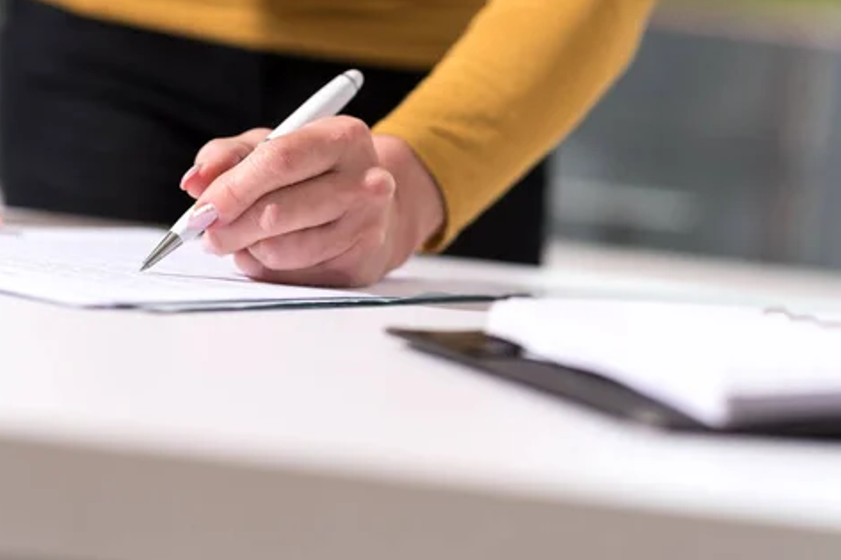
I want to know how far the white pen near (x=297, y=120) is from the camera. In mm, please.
957 millimetres
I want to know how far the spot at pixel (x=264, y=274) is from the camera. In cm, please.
93.4 centimetres
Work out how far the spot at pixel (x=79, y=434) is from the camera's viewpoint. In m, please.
0.604 metres
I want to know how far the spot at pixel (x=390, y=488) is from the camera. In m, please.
0.596 metres
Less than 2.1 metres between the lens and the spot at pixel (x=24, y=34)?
Yes
